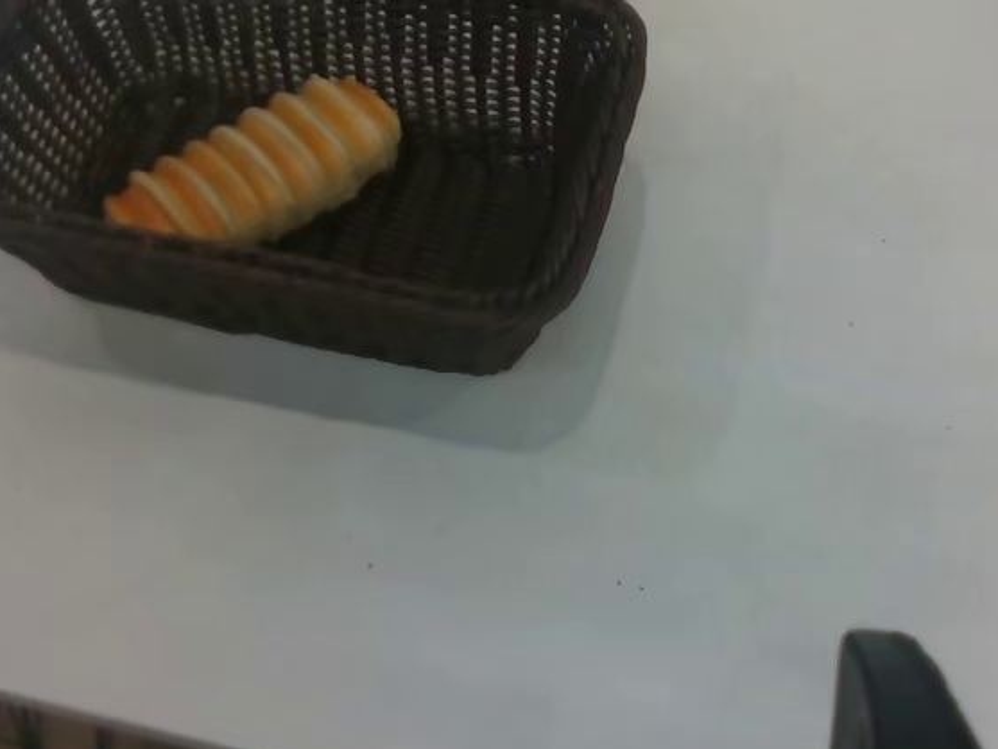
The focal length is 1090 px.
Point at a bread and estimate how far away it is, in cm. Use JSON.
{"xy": [257, 158], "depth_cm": 49.4}
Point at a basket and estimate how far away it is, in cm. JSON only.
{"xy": [595, 162], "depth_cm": 45.9}
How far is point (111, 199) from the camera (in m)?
0.48
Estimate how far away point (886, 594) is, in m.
0.46
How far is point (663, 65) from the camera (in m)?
0.62
